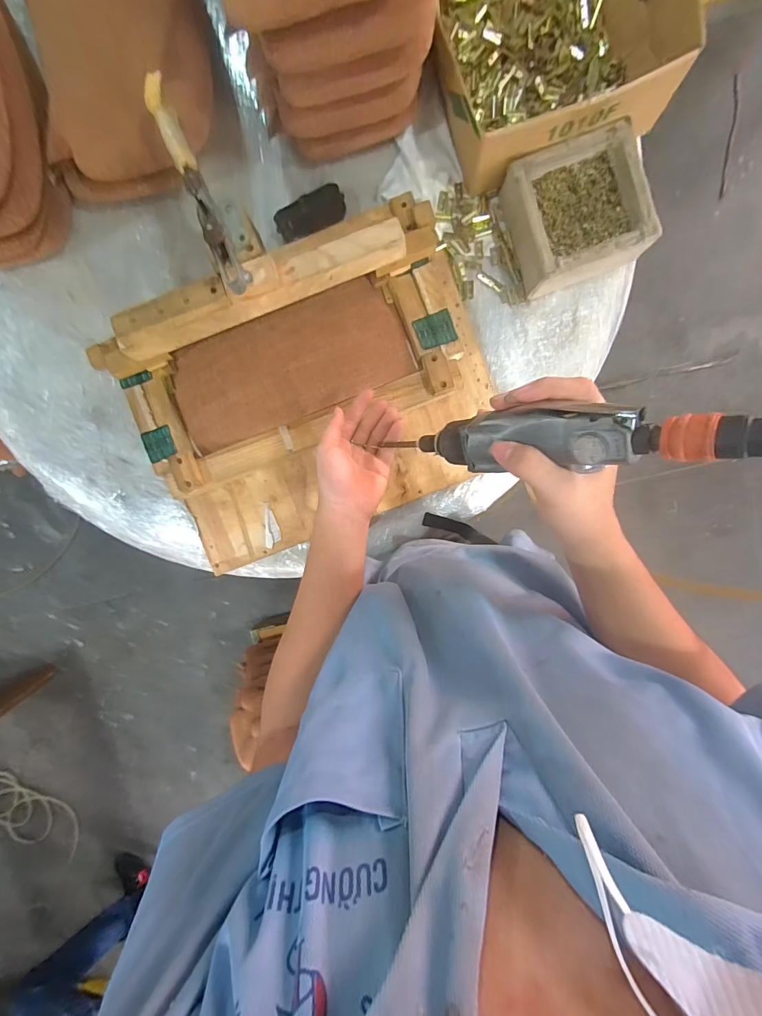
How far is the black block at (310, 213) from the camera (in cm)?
60.8
